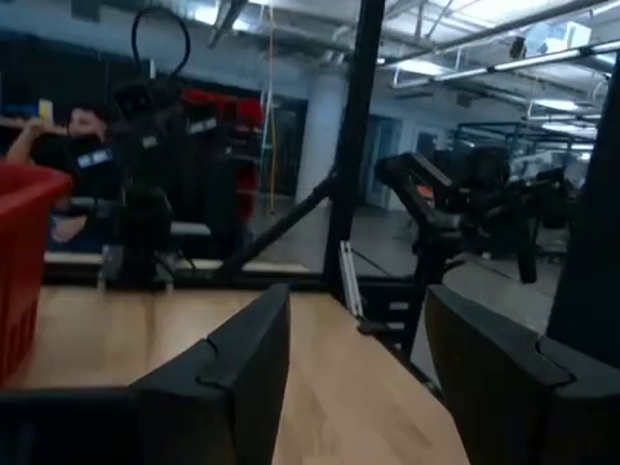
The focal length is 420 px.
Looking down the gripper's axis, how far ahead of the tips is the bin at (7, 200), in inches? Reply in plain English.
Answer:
The axial distance from the jaws to the bin at (7, 200) is 7.9 in.
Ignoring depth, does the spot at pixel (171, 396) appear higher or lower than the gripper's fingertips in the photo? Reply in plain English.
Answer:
The spot at pixel (171, 396) is lower in the photo.
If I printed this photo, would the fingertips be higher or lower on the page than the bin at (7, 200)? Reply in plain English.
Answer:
The fingertips are lower in the photo.
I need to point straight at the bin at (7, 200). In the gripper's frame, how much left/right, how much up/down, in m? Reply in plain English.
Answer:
Aligning the claw with the bin at (7, 200) in the gripper's own frame takes 0.246 m to the left and 0.025 m down.
